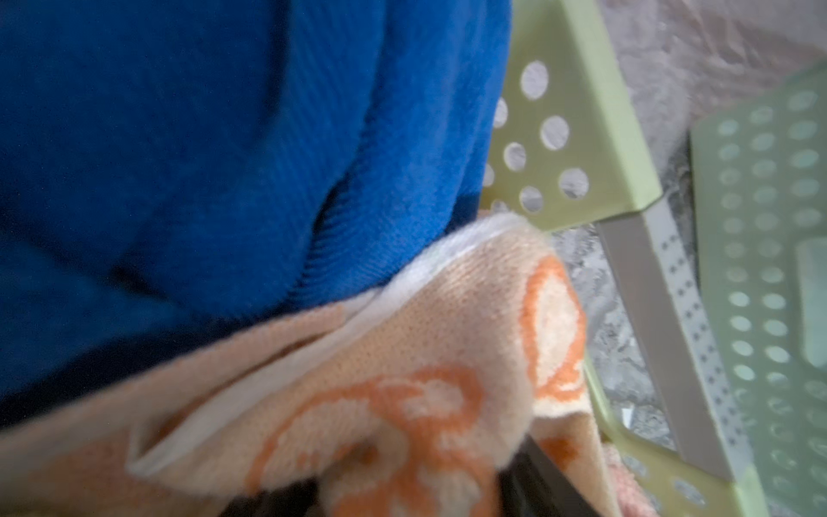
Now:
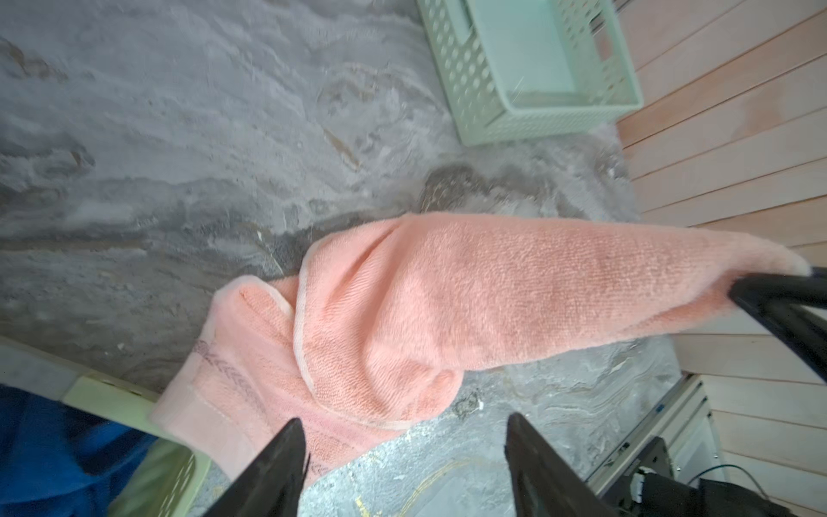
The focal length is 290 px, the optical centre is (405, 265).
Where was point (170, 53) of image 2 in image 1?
out of view
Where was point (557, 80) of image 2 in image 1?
out of view
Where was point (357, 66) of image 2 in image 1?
out of view
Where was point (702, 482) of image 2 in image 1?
out of view
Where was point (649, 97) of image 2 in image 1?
out of view
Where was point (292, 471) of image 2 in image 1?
on the gripper
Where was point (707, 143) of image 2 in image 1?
out of view
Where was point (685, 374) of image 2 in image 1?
out of view
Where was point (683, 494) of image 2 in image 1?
out of view
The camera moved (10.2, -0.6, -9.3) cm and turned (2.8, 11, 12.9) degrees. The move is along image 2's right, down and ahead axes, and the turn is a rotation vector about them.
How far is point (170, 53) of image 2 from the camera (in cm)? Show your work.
Same point in image 1: out of view, so can't triangulate
Depth by eye: about 23.0 cm
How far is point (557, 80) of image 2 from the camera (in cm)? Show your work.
Same point in image 1: out of view, so can't triangulate
Depth by eye: about 49.5 cm
